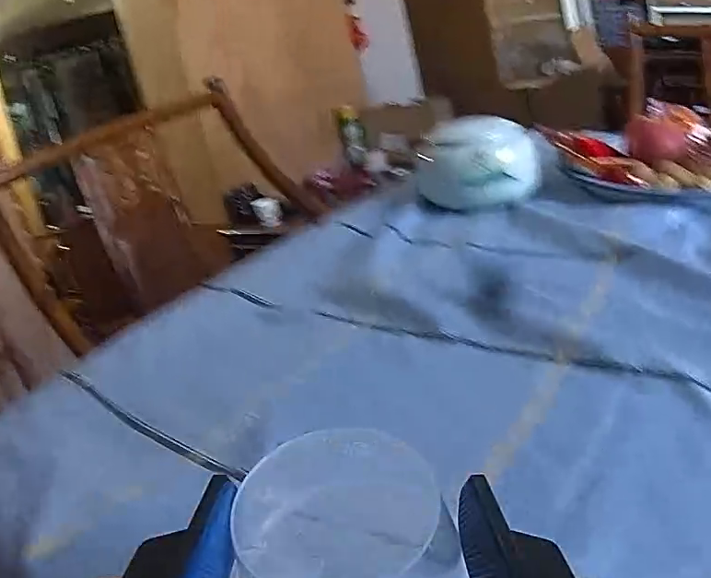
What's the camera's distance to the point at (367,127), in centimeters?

255.7

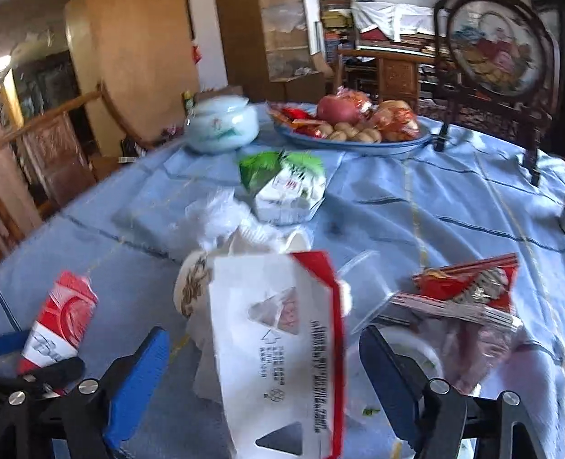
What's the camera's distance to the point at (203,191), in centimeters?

35.8

